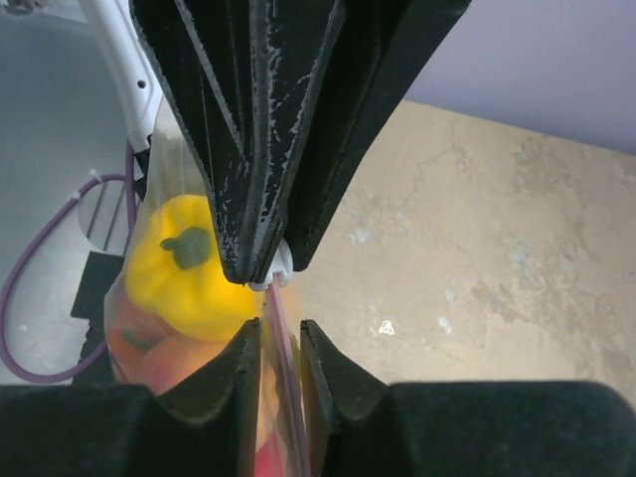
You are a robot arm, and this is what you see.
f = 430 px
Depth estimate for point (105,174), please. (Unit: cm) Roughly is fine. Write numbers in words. Forty-four centimetres
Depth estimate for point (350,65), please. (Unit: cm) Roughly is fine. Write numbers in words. Nine centimetres
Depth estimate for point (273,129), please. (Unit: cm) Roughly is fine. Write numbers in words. Eight centimetres
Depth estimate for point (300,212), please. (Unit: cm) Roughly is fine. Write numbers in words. Eleven centimetres
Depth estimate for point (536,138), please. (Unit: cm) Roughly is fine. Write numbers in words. Sixty-six centimetres
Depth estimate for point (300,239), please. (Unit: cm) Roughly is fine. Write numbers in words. Eleven centimetres
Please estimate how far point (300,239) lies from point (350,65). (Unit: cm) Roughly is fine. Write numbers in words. Four centimetres
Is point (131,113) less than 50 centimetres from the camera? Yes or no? Yes
